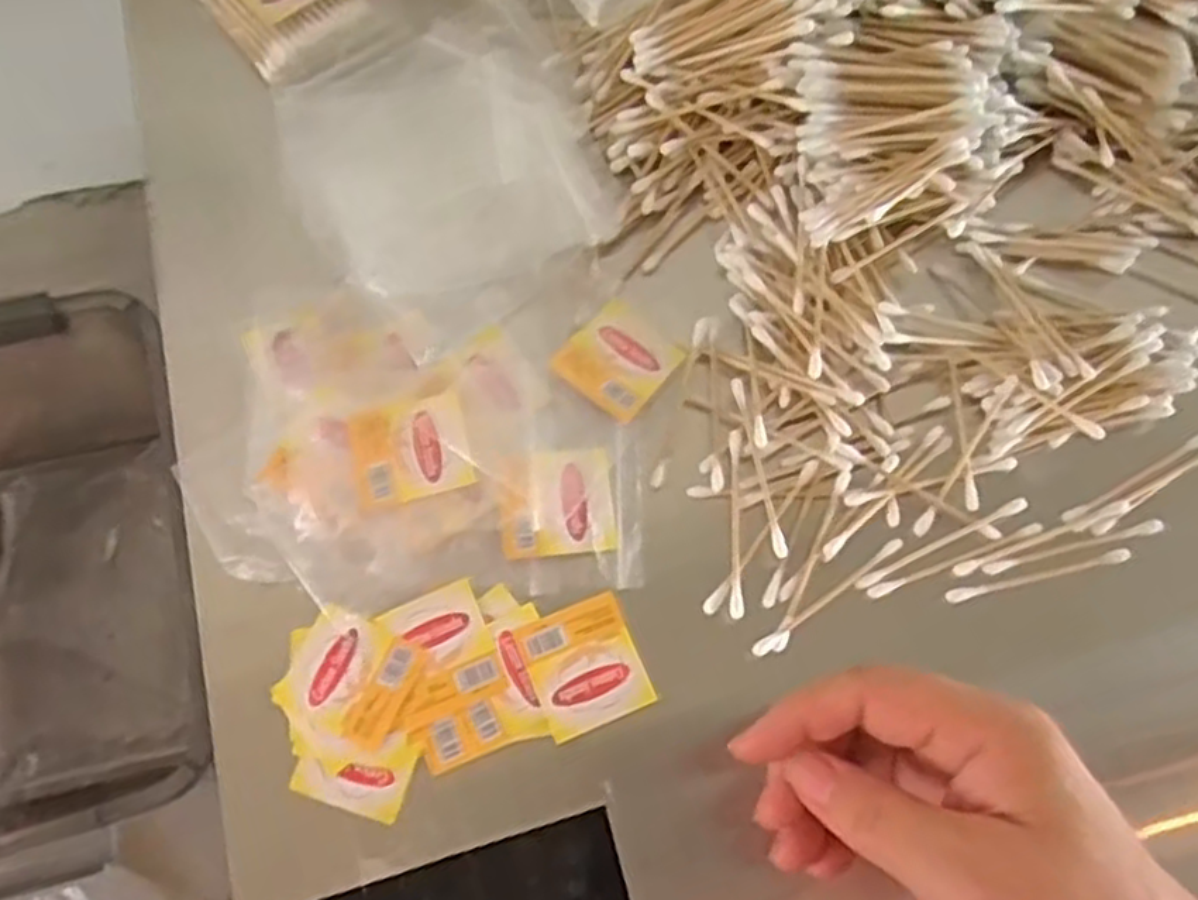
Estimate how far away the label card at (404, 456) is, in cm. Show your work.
Endpoints: (351, 464), (467, 436)
True size ≈ 4.4 cm
Size in the image = √((467 - 351)² + (464 - 436)²) = 119 px
Focal length ≈ 970 px
Depth = focal length × true size / size in the image = 970 × 4.4 / 119 = 35.9 cm
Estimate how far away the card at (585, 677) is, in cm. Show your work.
Endpoints: (558, 610), (607, 724)
True size ≈ 4.4 cm
Size in the image = √((607 - 558)² + (724 - 610)²) = 124 px
Depth = focal length × true size / size in the image = 970 × 4.4 / 124 = 34.4 cm
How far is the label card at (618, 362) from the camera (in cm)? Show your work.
Endpoints: (576, 330), (655, 395)
True size ≈ 4.0 cm
Size in the image = √((655 - 576)² + (395 - 330)²) = 102 px
Depth = focal length × true size / size in the image = 970 × 4.0 / 102 = 38.0 cm
